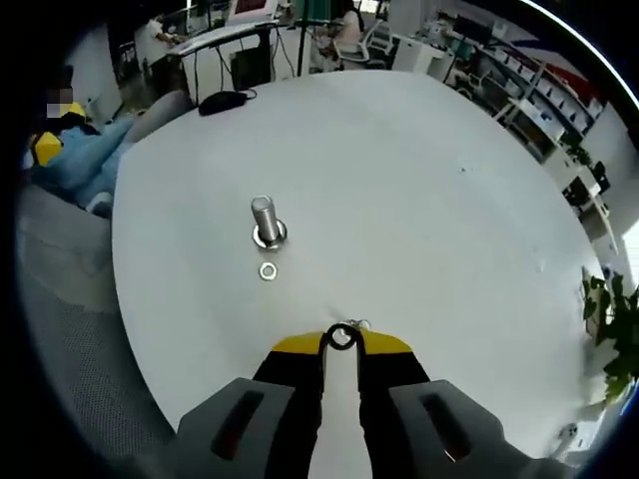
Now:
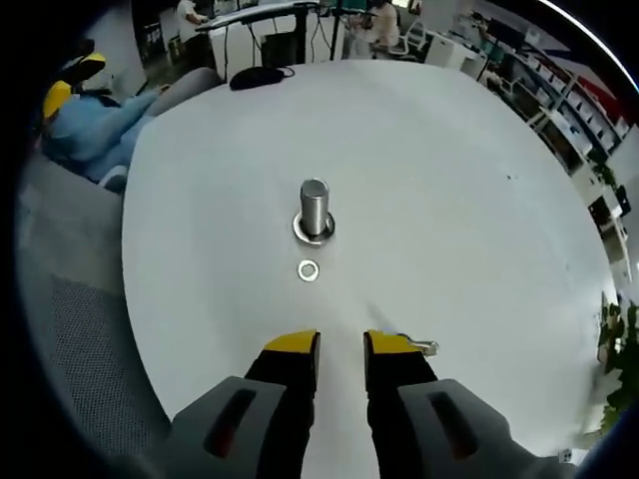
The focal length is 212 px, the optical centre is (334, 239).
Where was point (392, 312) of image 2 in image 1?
[345, 303]
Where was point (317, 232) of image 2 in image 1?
[271, 238]
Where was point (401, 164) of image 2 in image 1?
[352, 171]
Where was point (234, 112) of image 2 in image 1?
[203, 137]
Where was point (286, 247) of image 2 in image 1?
[248, 254]
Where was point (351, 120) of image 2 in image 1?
[307, 135]
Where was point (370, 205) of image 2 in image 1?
[322, 211]
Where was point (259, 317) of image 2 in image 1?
[230, 315]
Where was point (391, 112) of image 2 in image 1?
[345, 122]
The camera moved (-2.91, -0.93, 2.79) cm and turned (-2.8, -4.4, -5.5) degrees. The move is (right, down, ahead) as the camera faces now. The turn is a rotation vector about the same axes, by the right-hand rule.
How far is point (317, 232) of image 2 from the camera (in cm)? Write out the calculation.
In image 1: (271, 238)
Lens distortion: small
Corrected for the turn = (271, 238) rotated by (2.8, 4.4, 5.5) degrees = (289, 223)
Disparity in x = 289 - 317 = -28 px
Pixels from centre = 289 - 334 = -45 px
Depth = (focal length * move right - pixels from centre * move ahead) / disparity = (212 * (-2.91) - (-45) * 2.79) / (-28) = (-616.92 - (-125.55)) / (-28) = -491.37 / (-28) = 17.5 cm
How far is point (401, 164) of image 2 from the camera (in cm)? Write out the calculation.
In image 1: (352, 171)
Lens distortion: too large to triangulate
Depth by eye: about 24.2 cm
